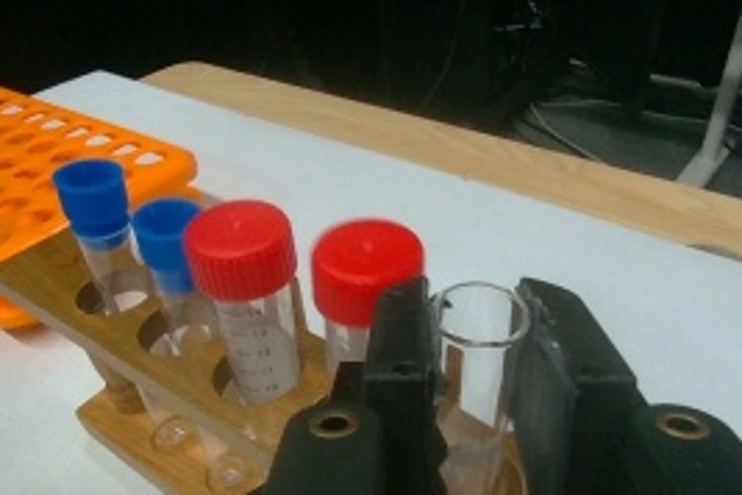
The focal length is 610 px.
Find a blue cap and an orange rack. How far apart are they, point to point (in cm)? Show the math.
Blue cap: pixel (162, 221), depth: about 13.9 cm
Orange rack: pixel (18, 134), depth: about 35.3 cm
Difference in the image plane: about 19.2 cm
Depth difference = 35.3 - 13.9 = 21.4 cm
Straight-line distance = sqrt(difference in the image plane^2 + depth difference^2) = sqrt(19.2^2 + 21.4^2) = 28.8 cm
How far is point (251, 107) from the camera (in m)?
0.529
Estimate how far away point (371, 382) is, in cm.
7.4
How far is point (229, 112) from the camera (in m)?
0.475
